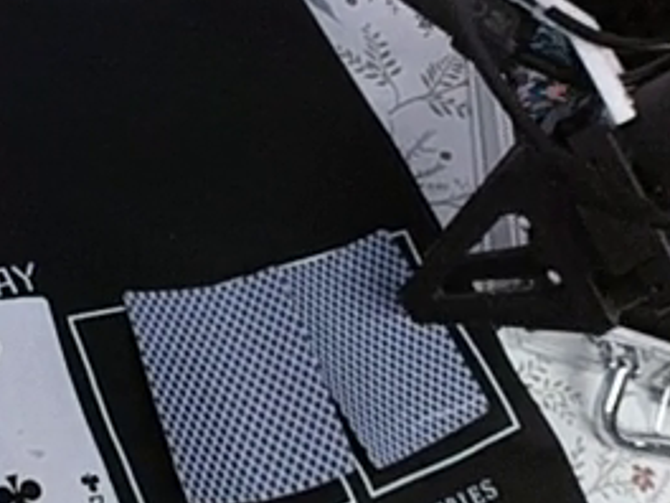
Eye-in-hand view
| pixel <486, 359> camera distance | 0.337 meters |
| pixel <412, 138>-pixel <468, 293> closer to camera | pixel <468, 293> |
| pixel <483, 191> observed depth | 0.289 meters |
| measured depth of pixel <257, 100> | 0.375 meters |
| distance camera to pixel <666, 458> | 0.371 meters |
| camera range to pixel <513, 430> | 0.326 meters |
